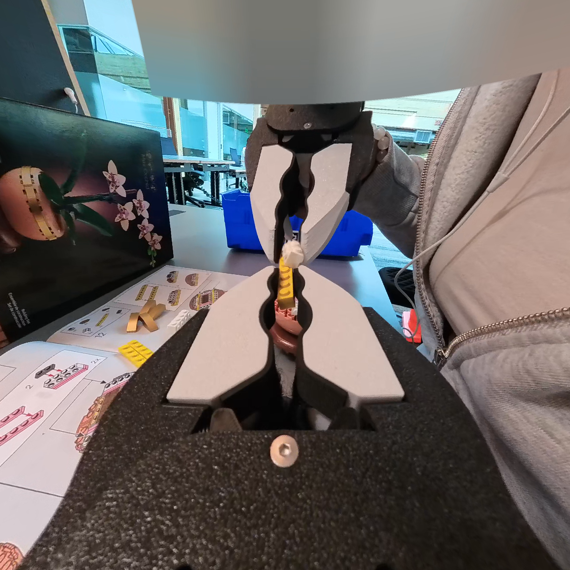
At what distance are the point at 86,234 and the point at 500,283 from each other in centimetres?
37.1

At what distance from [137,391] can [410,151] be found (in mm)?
5880

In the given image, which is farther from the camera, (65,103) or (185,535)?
(65,103)

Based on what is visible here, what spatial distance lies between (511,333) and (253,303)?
0.138 m

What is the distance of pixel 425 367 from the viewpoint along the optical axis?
0.232ft

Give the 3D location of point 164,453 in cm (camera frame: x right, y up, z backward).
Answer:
(-2.5, -3.5, -5.0)

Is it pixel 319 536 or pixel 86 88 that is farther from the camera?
pixel 86 88

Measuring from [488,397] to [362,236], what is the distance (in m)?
0.367

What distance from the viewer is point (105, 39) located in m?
3.880

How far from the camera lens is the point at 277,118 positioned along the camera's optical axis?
182 mm

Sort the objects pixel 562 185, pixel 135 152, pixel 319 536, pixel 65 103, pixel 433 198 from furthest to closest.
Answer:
pixel 65 103
pixel 135 152
pixel 433 198
pixel 562 185
pixel 319 536

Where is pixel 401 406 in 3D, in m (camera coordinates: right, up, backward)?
(0.030, -0.031, -0.061)

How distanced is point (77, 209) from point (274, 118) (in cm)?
22.0

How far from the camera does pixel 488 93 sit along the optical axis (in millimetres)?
166

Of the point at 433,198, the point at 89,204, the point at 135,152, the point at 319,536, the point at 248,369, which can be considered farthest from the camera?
the point at 135,152

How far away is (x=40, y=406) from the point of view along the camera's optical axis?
0.527ft

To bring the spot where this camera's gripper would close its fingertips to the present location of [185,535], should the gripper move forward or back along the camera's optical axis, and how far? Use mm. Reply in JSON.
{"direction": "back", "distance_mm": 105}

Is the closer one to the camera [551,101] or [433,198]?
[551,101]

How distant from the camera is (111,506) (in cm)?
4.3

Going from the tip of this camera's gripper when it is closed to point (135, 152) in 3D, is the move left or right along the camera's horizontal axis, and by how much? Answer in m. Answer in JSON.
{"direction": "left", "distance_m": 0.189}

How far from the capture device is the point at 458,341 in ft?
0.567

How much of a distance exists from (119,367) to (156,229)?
9.32 inches

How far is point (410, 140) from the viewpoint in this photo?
182.10 inches

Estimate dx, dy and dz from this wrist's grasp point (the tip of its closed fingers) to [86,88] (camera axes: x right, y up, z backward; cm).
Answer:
(-328.2, 322.9, -380.4)

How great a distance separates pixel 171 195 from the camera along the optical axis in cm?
317.8

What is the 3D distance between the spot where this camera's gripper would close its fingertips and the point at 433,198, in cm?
15.4

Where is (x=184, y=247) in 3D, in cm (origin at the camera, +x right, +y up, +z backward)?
(-20.3, 7.6, -48.1)
